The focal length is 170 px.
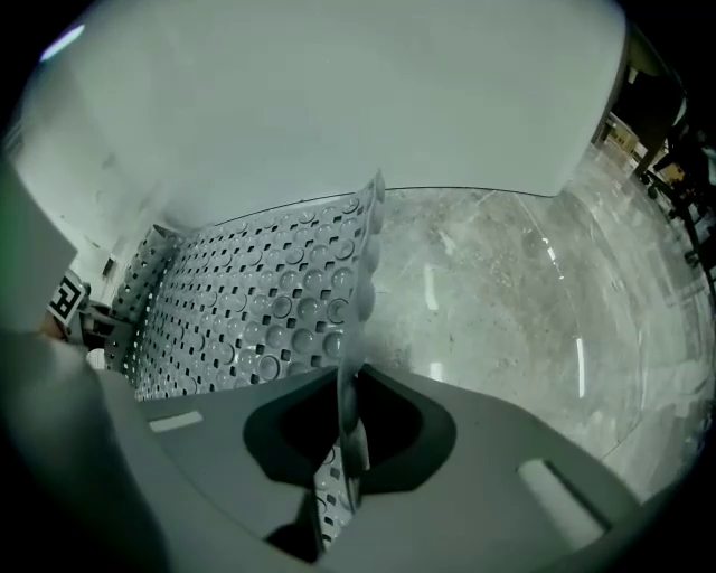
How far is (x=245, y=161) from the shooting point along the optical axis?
5.84 inches

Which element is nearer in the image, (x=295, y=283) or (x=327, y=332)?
(x=327, y=332)

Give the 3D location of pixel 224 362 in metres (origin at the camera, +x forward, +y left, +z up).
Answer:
(0.131, 0.129, -0.077)

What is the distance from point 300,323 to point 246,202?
0.194 meters

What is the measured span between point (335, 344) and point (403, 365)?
2.04 inches

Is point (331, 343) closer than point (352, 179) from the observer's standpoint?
Yes

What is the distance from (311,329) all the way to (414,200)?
0.543 ft

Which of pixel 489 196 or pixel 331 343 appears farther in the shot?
pixel 489 196

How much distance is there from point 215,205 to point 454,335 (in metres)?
0.339

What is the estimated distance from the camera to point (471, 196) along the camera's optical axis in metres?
0.158

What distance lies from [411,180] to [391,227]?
0.068 m

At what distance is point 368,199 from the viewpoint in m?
0.171

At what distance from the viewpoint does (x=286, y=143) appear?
0.136 meters

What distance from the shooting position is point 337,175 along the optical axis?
0.169 metres

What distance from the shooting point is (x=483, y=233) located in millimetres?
138

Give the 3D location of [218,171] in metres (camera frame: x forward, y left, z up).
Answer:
(0.154, 0.174, 0.140)

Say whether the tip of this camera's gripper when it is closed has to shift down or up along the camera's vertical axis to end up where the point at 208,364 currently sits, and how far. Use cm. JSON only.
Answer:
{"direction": "down", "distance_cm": 3.2}

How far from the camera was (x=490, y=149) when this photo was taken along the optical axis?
11.9cm

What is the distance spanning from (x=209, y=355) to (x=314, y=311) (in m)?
0.132

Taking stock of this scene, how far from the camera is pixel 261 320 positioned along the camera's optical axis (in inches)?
5.54

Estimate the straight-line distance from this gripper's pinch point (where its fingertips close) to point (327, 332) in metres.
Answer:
0.029

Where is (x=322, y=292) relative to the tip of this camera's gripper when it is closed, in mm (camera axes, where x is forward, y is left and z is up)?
(33, 22, 45)

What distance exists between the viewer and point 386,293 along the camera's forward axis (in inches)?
5.30

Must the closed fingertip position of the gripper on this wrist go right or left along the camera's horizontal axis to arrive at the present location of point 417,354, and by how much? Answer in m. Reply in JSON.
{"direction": "right", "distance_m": 0.051}

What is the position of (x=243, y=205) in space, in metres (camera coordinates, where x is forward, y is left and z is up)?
(0.203, 0.163, 0.112)
